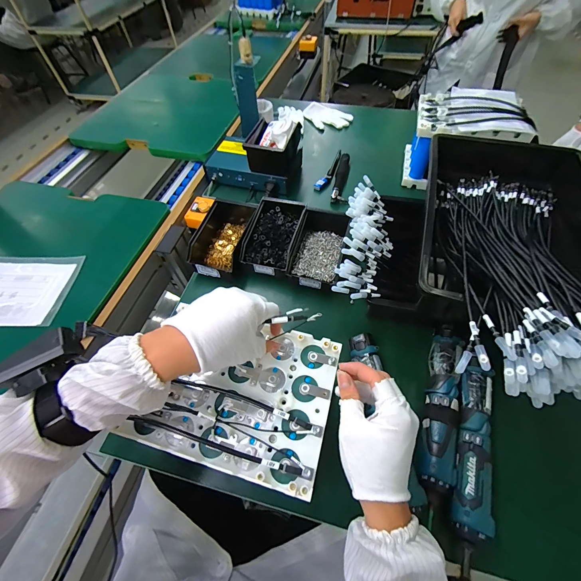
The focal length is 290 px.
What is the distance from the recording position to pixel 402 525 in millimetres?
263

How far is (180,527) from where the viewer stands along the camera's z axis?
477 mm

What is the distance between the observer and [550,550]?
371mm

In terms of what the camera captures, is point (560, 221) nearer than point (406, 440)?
No

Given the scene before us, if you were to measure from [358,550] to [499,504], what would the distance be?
26.7 cm

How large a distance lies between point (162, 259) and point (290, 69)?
120.0cm

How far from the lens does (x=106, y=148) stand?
93.2 centimetres

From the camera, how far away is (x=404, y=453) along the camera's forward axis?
10.96 inches

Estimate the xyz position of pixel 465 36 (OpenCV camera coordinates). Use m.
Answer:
(0.639, -0.925, 1.057)

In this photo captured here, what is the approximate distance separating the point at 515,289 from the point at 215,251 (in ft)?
1.797

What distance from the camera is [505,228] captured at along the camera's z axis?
20.71 inches

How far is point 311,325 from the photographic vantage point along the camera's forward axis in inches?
24.06

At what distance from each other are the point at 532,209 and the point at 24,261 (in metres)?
1.057

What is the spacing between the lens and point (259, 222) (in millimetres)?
634

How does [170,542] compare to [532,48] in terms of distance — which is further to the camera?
[532,48]

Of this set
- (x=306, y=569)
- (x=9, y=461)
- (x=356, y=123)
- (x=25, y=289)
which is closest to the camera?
(x=9, y=461)

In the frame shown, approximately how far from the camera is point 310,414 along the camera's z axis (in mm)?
340

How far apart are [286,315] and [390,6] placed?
190.8 cm

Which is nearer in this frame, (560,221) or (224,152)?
(560,221)

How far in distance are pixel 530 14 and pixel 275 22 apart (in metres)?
1.103

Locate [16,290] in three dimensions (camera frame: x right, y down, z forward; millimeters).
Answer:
(-549, 0, 581)

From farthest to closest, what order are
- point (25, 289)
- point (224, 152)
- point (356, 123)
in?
point (356, 123)
point (224, 152)
point (25, 289)

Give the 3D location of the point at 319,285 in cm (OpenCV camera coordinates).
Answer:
(5.8, -0.9, 57.7)
